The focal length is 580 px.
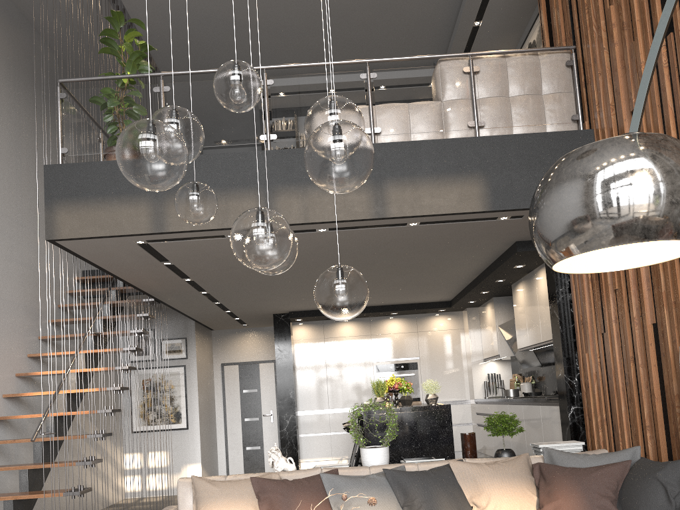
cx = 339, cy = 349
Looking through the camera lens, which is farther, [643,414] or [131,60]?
[131,60]

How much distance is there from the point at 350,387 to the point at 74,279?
422 centimetres

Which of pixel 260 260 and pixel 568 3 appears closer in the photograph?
pixel 260 260

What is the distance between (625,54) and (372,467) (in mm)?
3323

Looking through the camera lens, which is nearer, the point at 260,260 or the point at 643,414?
the point at 260,260

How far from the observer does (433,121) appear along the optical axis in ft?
15.2

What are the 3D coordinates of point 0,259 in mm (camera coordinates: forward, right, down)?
(5930, -3465, -921)

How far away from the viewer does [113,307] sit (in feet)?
23.7

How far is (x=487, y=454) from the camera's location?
325 inches

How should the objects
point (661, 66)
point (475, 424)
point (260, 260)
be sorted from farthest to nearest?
point (475, 424), point (661, 66), point (260, 260)

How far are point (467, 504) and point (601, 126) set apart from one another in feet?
10.1

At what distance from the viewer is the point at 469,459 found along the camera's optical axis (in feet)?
12.9

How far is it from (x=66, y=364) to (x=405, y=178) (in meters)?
4.99

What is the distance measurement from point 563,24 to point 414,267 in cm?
258

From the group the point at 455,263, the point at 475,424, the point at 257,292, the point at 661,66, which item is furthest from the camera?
the point at 475,424

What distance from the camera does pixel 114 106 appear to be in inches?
183

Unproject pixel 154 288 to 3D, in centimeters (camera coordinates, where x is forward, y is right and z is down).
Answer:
(649, -207, -68)

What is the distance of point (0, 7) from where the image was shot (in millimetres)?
6248

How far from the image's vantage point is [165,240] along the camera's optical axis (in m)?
4.73

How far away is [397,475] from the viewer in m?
3.65

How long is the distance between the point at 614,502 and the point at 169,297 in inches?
213

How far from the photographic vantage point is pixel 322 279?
7.95 feet

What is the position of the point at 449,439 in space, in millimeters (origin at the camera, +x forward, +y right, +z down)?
(5910, 1111, 911)
